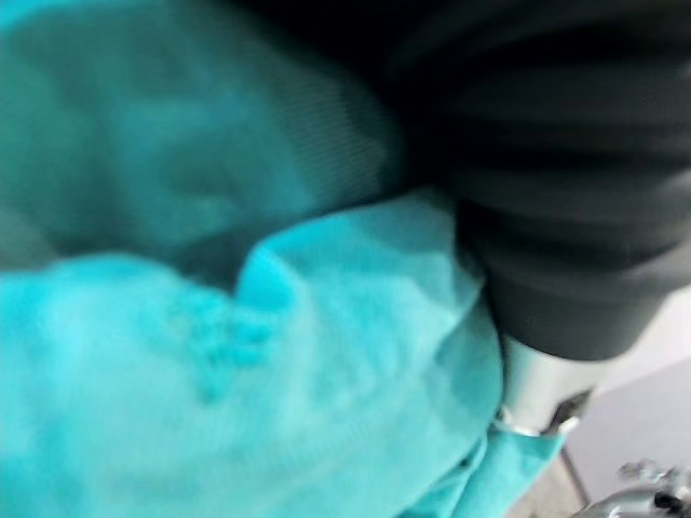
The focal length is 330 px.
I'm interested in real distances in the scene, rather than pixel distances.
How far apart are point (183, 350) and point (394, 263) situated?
4.5 centimetres

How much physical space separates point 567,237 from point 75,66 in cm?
11.2

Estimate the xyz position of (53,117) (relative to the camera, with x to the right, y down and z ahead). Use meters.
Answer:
(-0.054, -0.027, 0.058)

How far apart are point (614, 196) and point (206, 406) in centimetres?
8.9

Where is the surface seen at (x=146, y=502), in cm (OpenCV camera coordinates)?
(-4.1, 4.5, 6.3)

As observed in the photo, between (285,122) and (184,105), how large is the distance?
20 mm

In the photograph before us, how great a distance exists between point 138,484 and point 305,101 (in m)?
0.081

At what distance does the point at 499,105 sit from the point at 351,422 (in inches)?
2.92

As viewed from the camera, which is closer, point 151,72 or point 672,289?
point 151,72

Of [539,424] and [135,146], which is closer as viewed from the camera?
[135,146]

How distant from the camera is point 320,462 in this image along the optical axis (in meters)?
0.080

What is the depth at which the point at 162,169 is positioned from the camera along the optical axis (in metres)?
0.066

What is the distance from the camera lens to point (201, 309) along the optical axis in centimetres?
6.2

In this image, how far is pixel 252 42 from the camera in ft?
0.216

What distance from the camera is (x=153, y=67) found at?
6.3cm

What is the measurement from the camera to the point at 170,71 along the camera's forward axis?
64 millimetres

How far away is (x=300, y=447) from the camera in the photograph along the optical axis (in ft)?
0.238

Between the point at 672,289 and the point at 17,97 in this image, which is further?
the point at 672,289

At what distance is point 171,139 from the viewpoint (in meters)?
0.065

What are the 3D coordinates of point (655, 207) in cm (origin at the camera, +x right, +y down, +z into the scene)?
(5.9, -1.2, 6.4)

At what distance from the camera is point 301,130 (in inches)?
2.75
